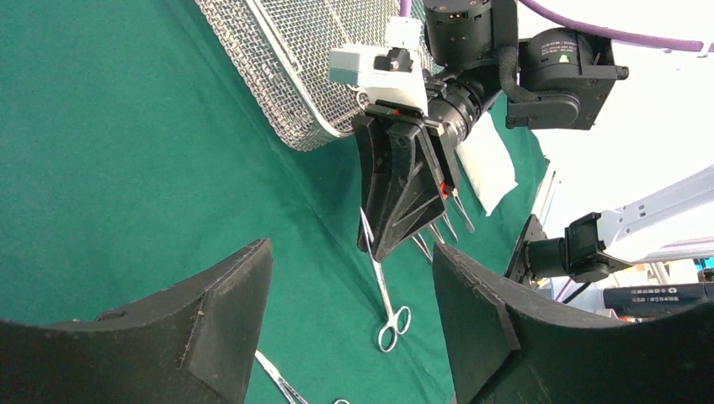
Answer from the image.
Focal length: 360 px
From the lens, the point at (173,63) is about 0.29 metres away.
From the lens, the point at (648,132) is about 0.70 metres away.
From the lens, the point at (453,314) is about 0.12 metres away.
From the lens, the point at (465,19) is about 0.27 metres away.
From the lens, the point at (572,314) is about 0.07 metres away.
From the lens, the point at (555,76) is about 0.28 metres away.
